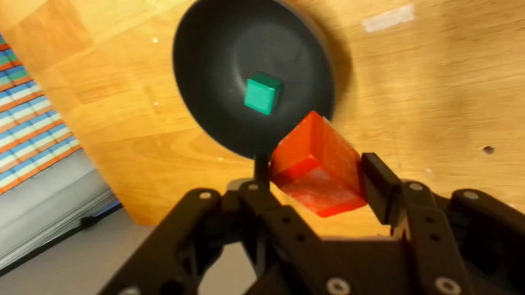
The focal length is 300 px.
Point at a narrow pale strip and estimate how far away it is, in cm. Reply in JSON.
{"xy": [387, 18], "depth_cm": 26.6}
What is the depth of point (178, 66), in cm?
34.2
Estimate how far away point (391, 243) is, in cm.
9.4
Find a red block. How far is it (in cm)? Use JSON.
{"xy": [320, 168], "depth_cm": 13.3}
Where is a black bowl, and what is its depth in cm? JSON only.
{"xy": [201, 66], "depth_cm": 35.3}
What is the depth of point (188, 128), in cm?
46.4
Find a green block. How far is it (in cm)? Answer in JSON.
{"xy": [262, 95], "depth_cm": 33.5}
